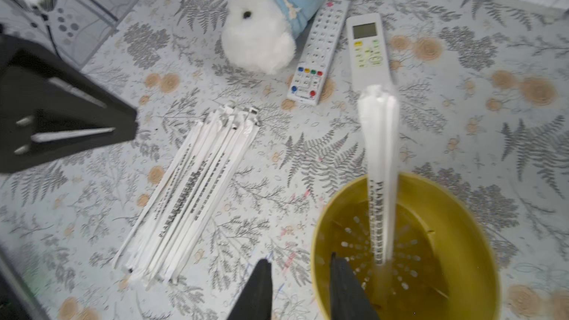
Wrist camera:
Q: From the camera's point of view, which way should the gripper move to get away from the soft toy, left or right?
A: Right
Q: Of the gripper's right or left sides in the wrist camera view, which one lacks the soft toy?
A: Right
